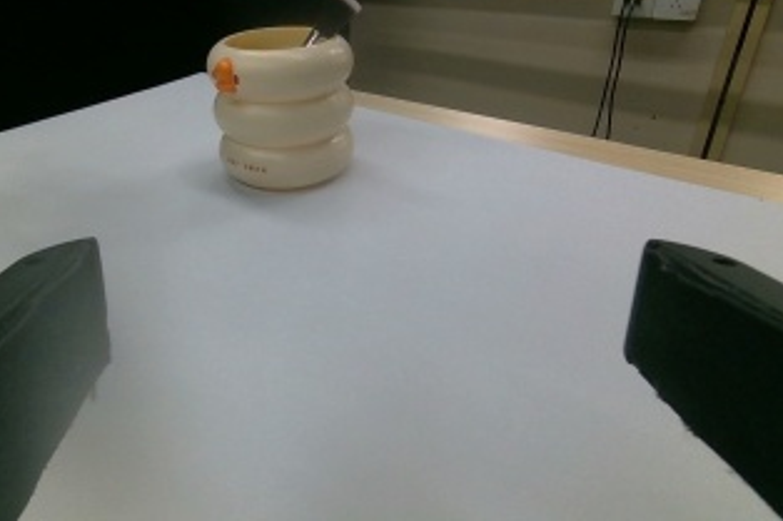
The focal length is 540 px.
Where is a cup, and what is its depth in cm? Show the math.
Pixel: (285, 95)
Opposite edges: (213, 107), (350, 107)
Apparent size = 350 - 213 = 137 px
True size ≈ 9.5 cm
Depth = focal length * true size / apparent size = 540 * 9.5 / 137 = 37.4 cm
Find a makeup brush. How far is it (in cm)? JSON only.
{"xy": [340, 6], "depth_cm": 36.2}
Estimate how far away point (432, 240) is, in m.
0.322
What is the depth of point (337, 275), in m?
0.297
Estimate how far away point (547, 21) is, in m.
1.384
